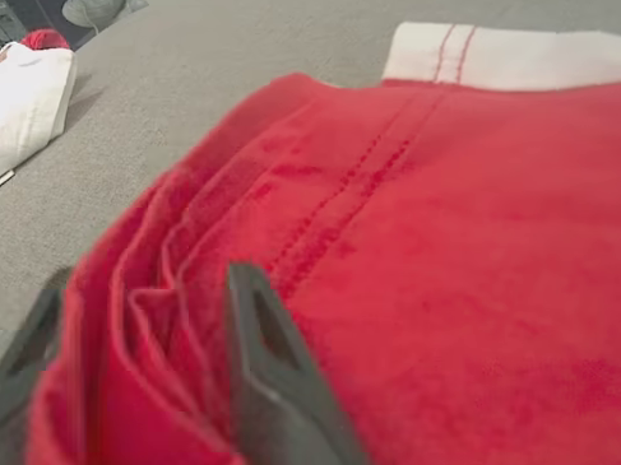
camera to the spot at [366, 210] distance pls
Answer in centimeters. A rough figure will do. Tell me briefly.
Around 13 cm.
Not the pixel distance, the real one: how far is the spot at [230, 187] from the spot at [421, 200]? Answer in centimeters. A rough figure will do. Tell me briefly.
roughly 4 cm
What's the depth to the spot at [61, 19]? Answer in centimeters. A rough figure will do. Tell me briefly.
Roughly 160 cm from the viewpoint.
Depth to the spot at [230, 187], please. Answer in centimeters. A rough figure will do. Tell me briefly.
The spot at [230, 187] sits about 13 cm away.
